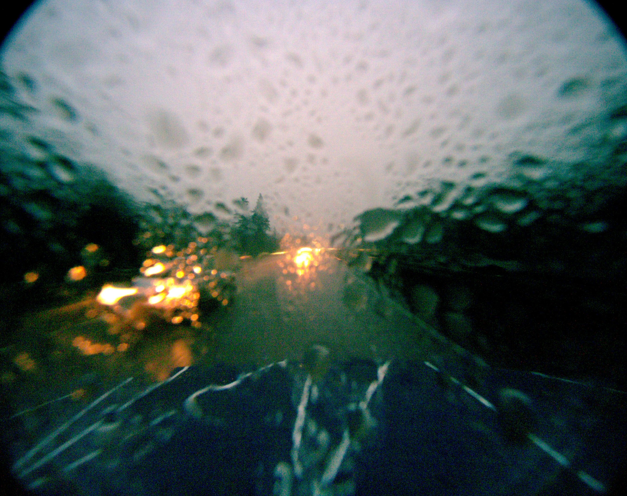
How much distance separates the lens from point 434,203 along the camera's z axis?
2180 inches

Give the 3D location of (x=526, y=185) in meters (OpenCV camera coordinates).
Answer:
(49.74, -15.29, 51.74)

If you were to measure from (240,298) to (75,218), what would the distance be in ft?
127

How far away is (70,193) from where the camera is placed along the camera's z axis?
2777 cm

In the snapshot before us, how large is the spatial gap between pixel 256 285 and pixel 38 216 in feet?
95.4

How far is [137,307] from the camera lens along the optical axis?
459 centimetres

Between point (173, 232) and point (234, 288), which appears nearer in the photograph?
point (234, 288)

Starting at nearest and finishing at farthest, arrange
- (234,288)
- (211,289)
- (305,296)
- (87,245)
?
(211,289), (305,296), (234,288), (87,245)

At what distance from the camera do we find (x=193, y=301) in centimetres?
519

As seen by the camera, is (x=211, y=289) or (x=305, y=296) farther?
(x=305, y=296)

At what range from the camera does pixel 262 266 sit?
868 inches

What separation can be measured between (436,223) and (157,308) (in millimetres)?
59747

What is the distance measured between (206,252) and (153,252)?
1676cm

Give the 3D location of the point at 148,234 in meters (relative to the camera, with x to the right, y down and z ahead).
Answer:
(-32.42, -3.10, 42.91)

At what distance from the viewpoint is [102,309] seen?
22.6 ft

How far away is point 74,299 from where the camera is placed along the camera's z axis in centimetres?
845

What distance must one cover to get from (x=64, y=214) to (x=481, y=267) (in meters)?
38.4

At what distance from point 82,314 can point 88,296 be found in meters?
3.56

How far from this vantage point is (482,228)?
39.6m

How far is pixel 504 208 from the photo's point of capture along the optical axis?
38.5 meters

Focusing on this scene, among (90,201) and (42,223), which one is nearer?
(42,223)

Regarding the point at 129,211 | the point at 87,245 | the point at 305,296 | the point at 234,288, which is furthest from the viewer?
the point at 129,211

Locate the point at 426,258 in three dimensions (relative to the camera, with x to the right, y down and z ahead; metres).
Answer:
(4.09, 0.28, 8.09)
